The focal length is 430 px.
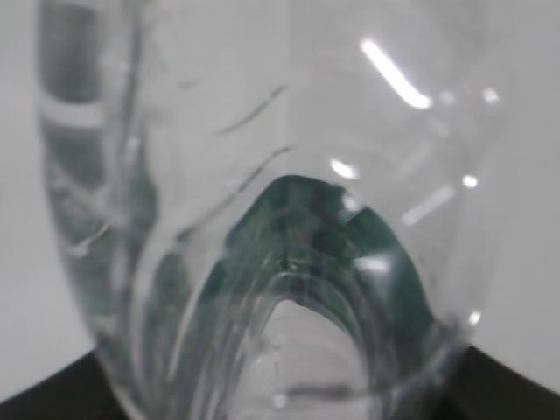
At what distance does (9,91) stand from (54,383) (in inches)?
9.46

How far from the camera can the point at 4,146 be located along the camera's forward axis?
25.7cm

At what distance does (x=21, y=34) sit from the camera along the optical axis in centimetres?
25.4

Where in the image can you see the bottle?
(262,219)

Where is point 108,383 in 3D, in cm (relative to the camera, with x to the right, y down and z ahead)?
(-2.8, 3.0, 7.0)

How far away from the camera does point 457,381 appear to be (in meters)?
0.070

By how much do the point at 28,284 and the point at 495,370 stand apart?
30.8 cm

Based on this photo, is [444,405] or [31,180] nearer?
[444,405]

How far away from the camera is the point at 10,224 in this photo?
27.1 cm

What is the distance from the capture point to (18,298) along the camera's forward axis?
0.954 ft

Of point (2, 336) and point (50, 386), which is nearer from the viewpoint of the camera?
point (50, 386)

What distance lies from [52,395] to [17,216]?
25.1 centimetres

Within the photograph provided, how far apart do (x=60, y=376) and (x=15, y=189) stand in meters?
0.241

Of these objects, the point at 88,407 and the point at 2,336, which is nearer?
the point at 88,407

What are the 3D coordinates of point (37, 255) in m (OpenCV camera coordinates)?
(-0.170, 0.043, 0.300)

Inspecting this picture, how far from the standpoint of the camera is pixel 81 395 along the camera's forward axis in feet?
0.212

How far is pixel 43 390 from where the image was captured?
0.221 feet

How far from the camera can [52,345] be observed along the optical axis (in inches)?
13.15
